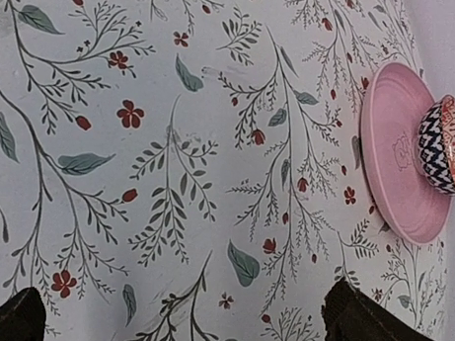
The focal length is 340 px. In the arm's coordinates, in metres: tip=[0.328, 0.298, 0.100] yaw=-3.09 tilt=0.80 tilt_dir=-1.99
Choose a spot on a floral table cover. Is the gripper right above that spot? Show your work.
Floral table cover: at (116, 88)
Where the gripper would land: (114, 270)
Error right in the picture ~ -0.002 m
Error up in the picture ~ 0.106 m
Picture right, in the arm's axes = (cos(yaw), sin(yaw)) = (cos(-3.09), sin(-3.09)) = (-0.999, -0.052)
Picture up, in the arm's axes = (-sin(yaw), cos(yaw)) = (0.052, -0.999)
Move = error right * picture right + error up * picture up = -0.002 * (-0.999, -0.052) + 0.106 * (0.052, -0.999) = (0.008, -0.106) m
Goal = tip + move = (0.328, 0.298) + (0.008, -0.106) = (0.336, 0.192) m
Length of the move = sqrt(0.008**2 + (-0.106)**2) = 0.106 m
Lined up (within 0.02 m)? 0.106 >= 0.02, so no
